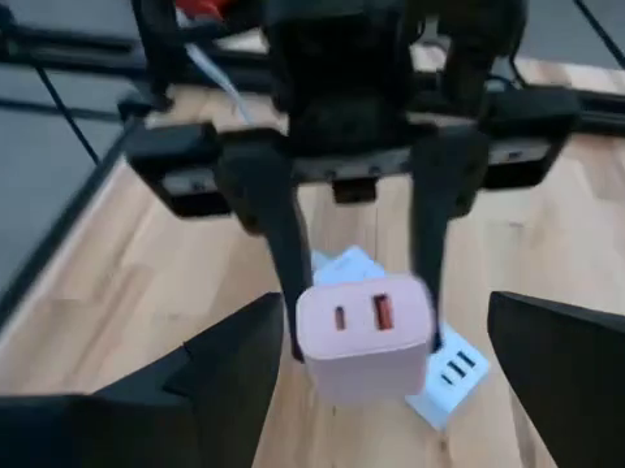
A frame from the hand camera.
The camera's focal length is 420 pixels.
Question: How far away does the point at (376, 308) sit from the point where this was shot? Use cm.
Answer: 13.2 cm

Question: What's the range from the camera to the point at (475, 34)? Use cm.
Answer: 44.4 cm

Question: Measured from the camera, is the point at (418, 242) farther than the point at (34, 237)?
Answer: no

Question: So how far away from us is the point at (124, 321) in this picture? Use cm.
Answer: 32.2 cm

